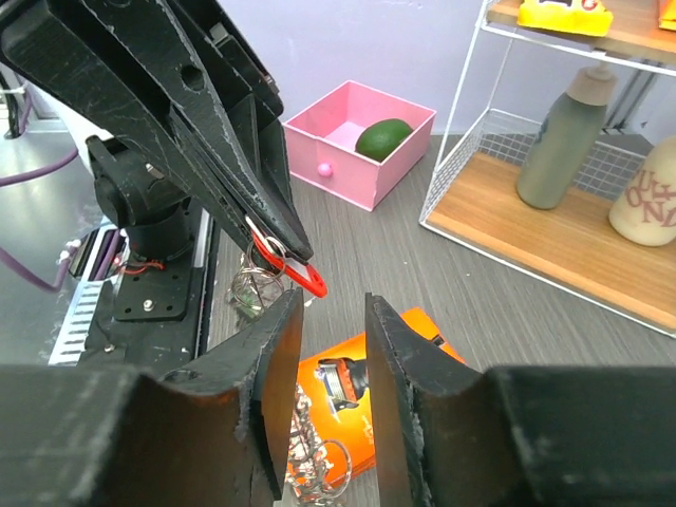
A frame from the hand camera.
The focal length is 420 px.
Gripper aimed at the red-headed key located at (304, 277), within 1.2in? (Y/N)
Y
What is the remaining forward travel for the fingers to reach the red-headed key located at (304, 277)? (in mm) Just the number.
21
